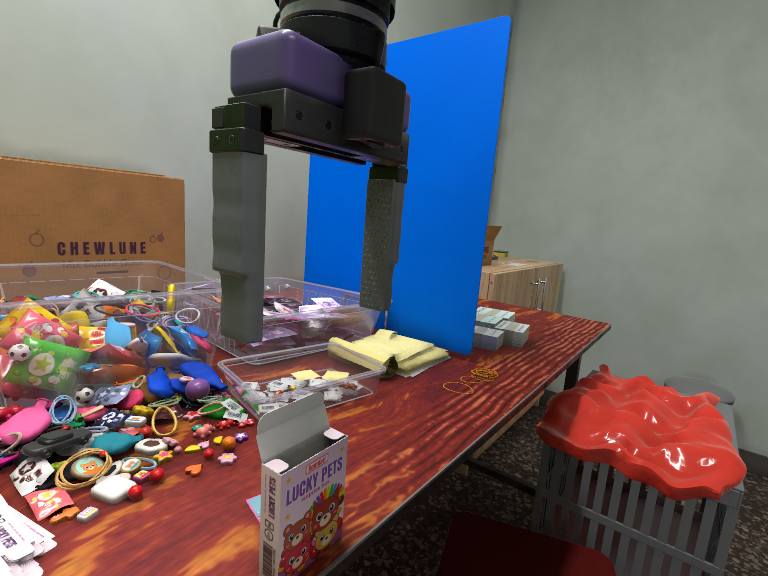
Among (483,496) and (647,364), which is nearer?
(483,496)

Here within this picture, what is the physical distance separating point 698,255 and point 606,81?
3.112ft

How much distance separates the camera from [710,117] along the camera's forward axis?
180.8 centimetres

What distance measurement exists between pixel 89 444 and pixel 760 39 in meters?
2.53

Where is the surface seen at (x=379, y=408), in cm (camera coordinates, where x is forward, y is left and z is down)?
(55.4, 0.6, 16.2)

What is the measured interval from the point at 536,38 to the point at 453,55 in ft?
6.19

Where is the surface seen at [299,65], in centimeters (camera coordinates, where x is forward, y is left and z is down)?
(19.8, 4.1, -10.7)

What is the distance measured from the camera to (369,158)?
27.0cm

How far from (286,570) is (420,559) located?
1.14m

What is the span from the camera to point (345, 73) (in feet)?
0.73

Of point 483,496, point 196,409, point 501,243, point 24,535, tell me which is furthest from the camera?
point 501,243

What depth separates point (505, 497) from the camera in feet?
5.02

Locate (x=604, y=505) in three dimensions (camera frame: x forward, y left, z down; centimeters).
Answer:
(105.2, -56.3, 55.6)

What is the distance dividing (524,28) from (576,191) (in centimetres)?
94.8

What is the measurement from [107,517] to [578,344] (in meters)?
0.90

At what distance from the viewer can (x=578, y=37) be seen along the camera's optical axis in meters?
2.10

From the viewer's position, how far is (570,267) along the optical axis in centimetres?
221.8

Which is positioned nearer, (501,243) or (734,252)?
(734,252)

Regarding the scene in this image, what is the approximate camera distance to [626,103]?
1995 mm

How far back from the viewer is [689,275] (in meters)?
1.90

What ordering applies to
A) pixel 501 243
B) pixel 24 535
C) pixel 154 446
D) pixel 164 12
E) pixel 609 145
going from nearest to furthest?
1. pixel 24 535
2. pixel 154 446
3. pixel 164 12
4. pixel 609 145
5. pixel 501 243

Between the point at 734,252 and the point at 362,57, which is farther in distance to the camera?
the point at 734,252

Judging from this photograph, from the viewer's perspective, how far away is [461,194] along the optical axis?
747mm
